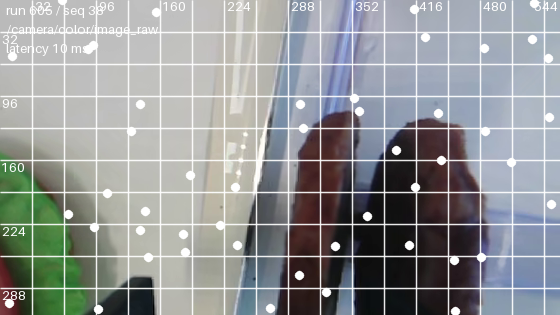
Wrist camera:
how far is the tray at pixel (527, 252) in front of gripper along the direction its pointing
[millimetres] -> Estimated 80 mm.
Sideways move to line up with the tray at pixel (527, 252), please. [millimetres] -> From here, 119 mm to the right.
